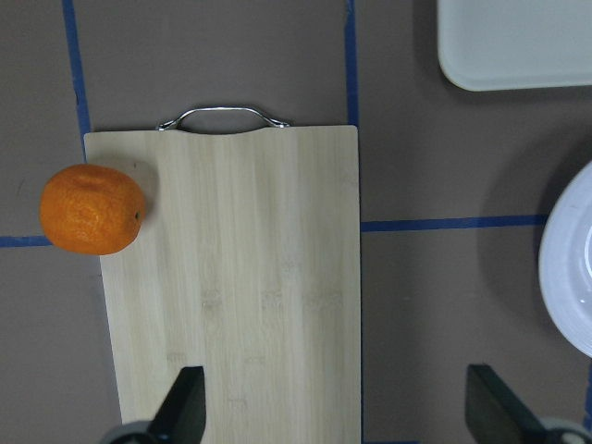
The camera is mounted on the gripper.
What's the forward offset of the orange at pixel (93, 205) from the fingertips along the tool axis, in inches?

6.5

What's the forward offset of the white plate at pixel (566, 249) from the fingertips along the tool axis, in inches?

8.8

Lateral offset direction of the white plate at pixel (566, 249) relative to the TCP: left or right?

right

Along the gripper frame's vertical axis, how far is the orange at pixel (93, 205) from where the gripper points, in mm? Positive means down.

-54

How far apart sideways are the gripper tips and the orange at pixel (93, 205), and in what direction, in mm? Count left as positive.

+165

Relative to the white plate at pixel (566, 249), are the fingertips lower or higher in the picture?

lower

